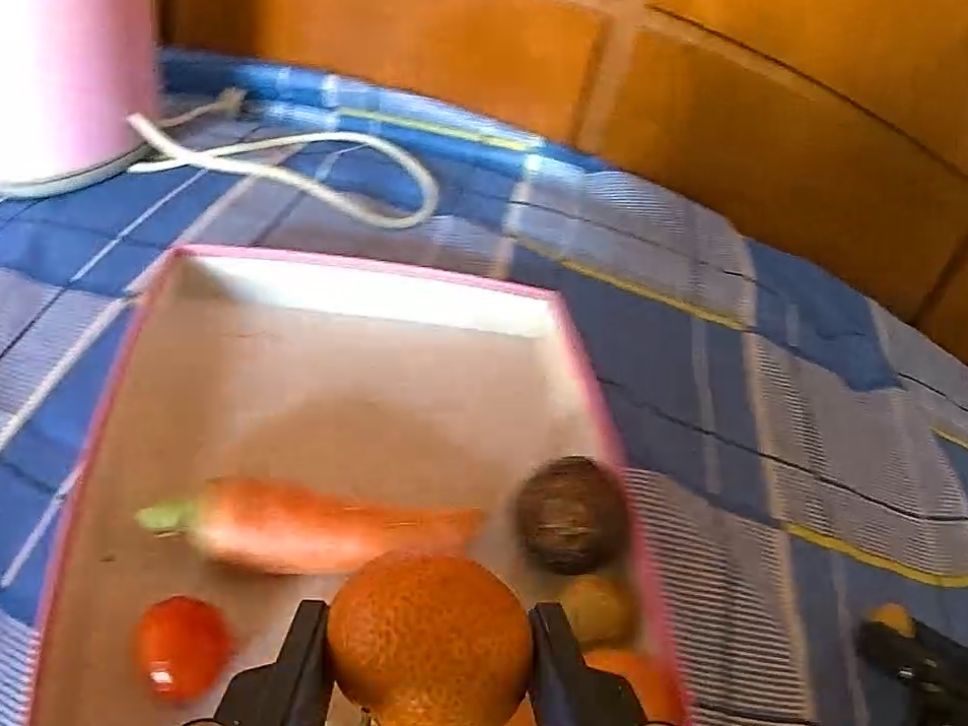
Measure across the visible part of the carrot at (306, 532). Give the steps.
True span ≈ 2.7 cm
Edges: (301, 574), (313, 489)
Span in pixels = √((313 − 301)² + (574 − 489)²) = 86 px
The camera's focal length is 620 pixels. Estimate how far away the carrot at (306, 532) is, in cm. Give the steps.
Depth = focal length × true span ÷ span in pixels = 620 × 2.7 ÷ 86 = 19.5 cm
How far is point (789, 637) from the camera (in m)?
0.232
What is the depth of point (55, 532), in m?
0.199
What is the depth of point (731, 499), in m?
0.281
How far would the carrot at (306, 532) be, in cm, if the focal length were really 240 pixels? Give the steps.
Depth = focal length × true span ÷ span in pixels = 240 × 2.7 ÷ 86 = 7.5 cm
